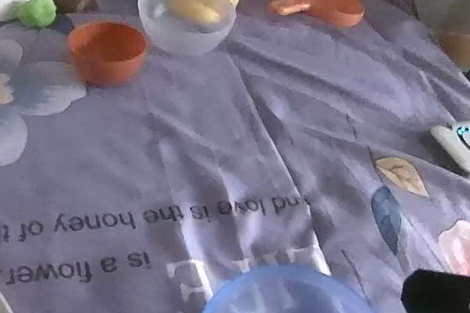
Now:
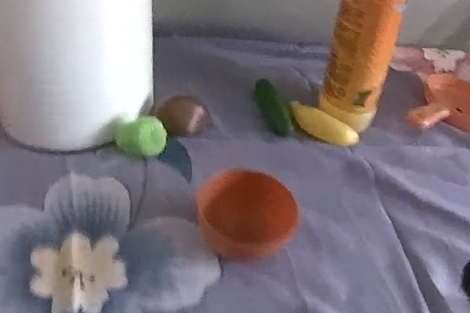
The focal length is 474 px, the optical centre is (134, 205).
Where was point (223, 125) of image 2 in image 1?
[105, 7]
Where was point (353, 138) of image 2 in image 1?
[214, 17]
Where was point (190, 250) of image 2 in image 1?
[64, 80]
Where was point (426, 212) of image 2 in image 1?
[273, 67]
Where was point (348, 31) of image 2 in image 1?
out of view
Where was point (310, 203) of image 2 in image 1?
[168, 55]
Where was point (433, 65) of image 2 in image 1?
out of view
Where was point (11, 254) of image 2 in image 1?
out of view
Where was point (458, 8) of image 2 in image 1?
out of view
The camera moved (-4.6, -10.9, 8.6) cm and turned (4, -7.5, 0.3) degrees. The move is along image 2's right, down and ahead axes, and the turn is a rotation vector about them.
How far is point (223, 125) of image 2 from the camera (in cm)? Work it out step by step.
Same point in image 1: (105, 7)
Lens distortion: too large to triangulate
Depth by eye ≈ 40.6 cm
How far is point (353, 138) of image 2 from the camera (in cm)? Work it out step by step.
Same point in image 1: (214, 17)
Lens distortion: too large to triangulate
Depth by eye ≈ 37.9 cm
